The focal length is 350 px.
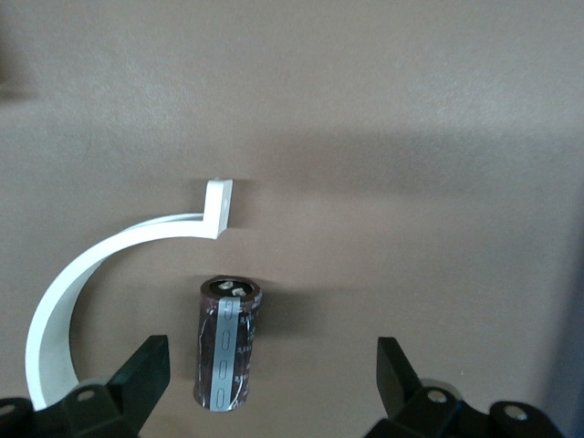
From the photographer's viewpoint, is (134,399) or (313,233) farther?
(313,233)

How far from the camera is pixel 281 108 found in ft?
0.554

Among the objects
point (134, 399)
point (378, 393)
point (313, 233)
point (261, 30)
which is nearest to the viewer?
point (134, 399)

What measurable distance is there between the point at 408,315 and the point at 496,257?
5.8cm

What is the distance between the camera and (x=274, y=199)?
0.179 meters

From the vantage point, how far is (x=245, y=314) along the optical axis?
0.542 feet

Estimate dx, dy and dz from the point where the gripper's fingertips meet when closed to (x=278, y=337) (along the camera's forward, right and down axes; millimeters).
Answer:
(35, 1, 2)

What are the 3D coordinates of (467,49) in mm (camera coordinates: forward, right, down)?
(166, 82, -82)

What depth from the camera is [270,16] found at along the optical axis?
15.9cm

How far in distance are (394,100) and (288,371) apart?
0.158 m

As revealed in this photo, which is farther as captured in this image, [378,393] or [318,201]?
[378,393]

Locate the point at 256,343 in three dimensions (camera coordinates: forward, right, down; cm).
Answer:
(20.0, -2.2, 6.8)

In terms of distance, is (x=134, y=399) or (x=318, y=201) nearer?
(x=134, y=399)

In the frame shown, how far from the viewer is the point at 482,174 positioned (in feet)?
0.594

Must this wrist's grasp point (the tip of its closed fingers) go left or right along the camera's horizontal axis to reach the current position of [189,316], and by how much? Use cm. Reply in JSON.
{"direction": "left", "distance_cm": 4.8}

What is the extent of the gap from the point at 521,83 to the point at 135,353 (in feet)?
0.691

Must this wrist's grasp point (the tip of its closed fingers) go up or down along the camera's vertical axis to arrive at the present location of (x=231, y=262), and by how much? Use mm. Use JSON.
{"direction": "up", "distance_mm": 41}

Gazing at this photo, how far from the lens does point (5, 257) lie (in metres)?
0.181

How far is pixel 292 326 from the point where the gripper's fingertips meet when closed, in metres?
0.035

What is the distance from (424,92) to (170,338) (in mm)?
186

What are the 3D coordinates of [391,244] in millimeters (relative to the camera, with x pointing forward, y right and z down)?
(188, 52, 11)

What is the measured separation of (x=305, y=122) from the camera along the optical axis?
171mm

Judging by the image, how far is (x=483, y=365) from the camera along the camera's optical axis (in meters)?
0.209

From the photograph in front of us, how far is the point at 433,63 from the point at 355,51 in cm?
3.8

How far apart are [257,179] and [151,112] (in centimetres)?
5.9

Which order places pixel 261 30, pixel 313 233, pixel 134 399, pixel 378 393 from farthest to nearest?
pixel 378 393, pixel 313 233, pixel 261 30, pixel 134 399

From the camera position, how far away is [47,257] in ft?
0.596
